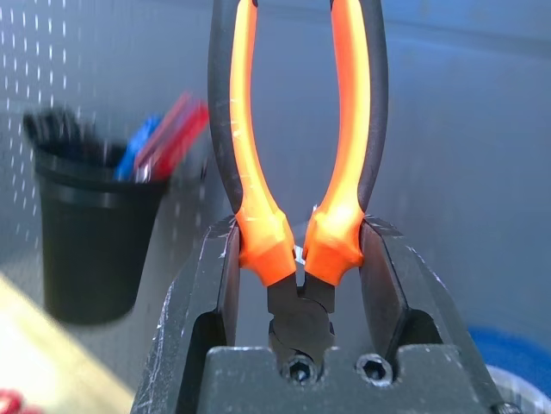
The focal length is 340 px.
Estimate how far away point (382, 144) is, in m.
0.107
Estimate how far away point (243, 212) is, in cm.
10.8
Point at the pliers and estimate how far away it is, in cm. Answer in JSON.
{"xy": [301, 329], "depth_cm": 11.3}
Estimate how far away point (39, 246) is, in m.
0.449
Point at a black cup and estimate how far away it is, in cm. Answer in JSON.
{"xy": [98, 219], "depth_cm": 20.3}
